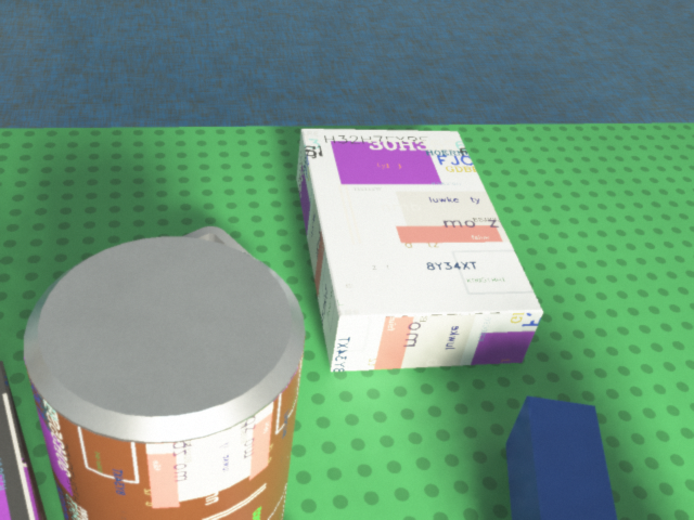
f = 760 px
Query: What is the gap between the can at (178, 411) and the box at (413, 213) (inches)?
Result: 2.2 inches
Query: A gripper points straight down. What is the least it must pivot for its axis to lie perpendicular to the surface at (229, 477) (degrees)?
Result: 90°
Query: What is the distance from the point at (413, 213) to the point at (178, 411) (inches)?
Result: 8.4 inches
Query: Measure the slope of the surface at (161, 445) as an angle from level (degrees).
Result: 87°
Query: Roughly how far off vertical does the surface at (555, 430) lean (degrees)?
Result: 90°
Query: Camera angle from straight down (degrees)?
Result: 49°
